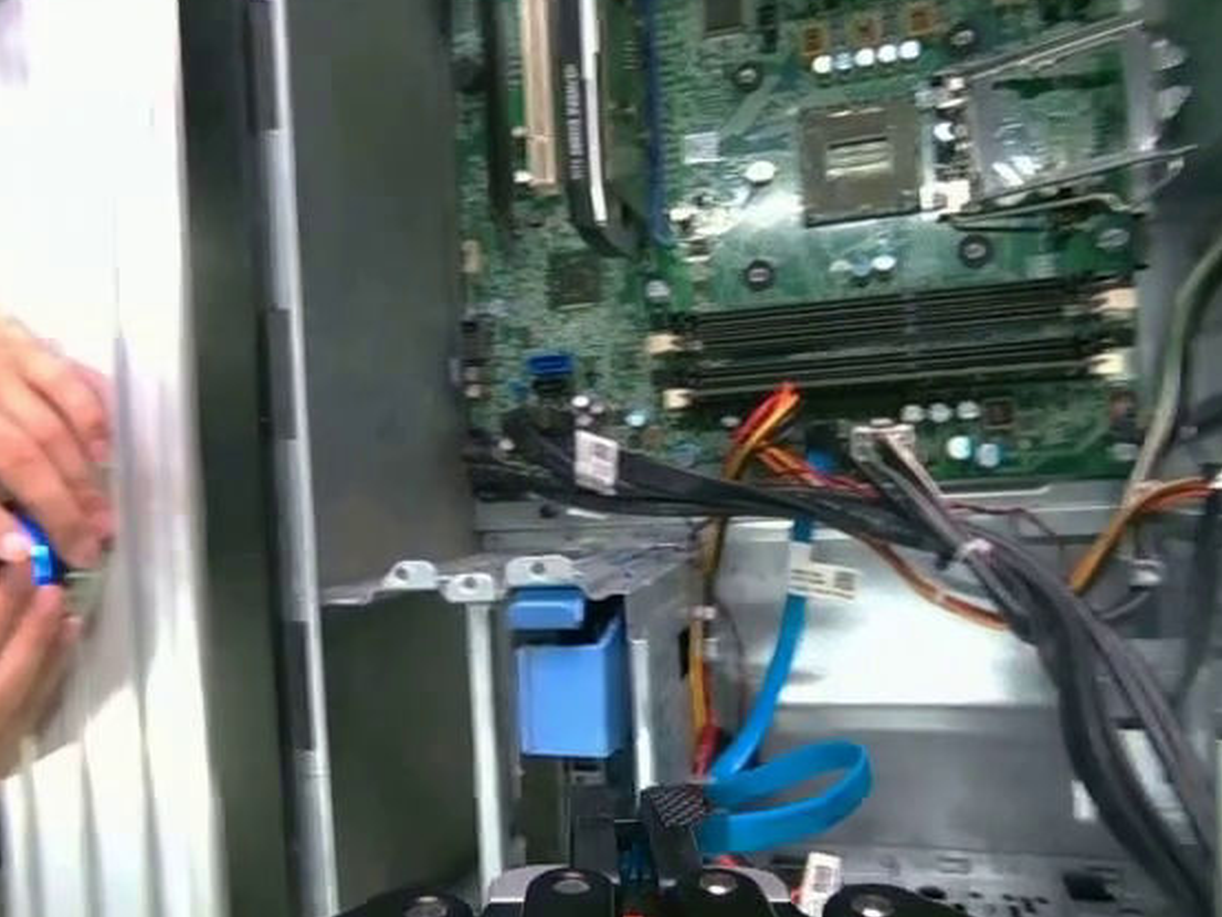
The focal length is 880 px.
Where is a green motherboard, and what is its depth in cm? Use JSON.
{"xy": [772, 219], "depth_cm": 32.6}
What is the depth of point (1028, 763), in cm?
32.0
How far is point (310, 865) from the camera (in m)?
0.21
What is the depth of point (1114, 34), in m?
0.28
